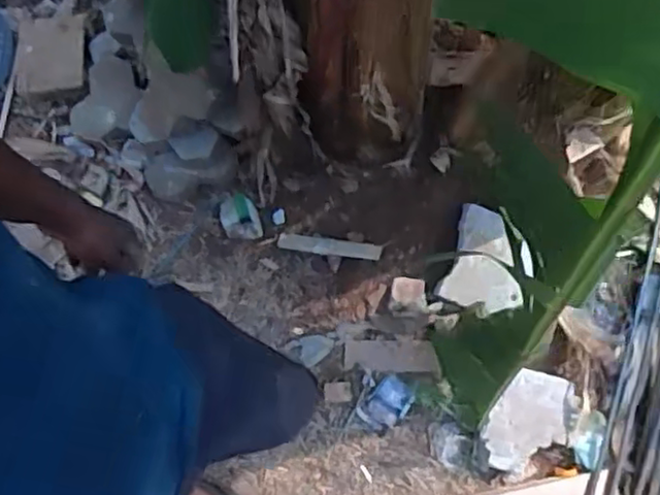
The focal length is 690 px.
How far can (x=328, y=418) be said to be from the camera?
1.354m

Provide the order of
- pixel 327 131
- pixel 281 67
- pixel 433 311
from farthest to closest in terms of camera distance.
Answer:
pixel 433 311 > pixel 327 131 > pixel 281 67

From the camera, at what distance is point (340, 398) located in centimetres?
136.4

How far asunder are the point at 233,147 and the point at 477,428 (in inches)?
28.73

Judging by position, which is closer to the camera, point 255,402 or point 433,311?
point 255,402

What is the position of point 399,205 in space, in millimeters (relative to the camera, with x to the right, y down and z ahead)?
(143, -86, 1415)

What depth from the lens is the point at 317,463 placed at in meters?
1.328

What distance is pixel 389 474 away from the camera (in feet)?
4.334

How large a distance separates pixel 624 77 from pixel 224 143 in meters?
1.015

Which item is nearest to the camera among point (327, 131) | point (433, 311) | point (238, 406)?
point (238, 406)

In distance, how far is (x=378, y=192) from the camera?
141.7 centimetres

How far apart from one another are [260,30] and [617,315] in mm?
925

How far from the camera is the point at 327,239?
142.6 centimetres

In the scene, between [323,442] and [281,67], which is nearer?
[281,67]

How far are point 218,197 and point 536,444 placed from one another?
0.821 meters

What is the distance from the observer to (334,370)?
1382mm

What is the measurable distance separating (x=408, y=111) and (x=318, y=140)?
193mm

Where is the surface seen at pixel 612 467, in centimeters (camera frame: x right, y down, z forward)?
(53.4, 41.7, 130.5)

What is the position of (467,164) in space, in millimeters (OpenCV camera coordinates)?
(266, -160, 1333)

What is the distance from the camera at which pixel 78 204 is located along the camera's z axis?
0.654 m

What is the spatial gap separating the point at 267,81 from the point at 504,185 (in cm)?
51.6

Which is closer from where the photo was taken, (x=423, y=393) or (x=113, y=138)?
(x=423, y=393)

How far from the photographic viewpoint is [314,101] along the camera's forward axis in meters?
1.163
